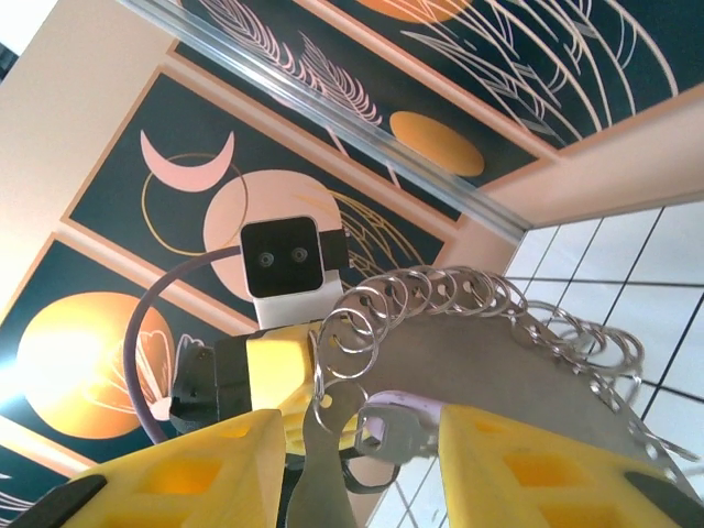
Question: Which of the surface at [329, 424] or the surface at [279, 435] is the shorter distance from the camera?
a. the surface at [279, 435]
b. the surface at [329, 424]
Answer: a

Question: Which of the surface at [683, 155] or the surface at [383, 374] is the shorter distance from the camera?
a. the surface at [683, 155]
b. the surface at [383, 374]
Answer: b

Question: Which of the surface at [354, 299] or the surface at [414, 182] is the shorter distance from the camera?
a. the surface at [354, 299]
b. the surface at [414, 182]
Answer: a

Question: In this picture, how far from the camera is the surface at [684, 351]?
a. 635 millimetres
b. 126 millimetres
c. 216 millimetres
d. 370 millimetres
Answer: d

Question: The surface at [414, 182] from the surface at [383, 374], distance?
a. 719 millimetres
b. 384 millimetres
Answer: a

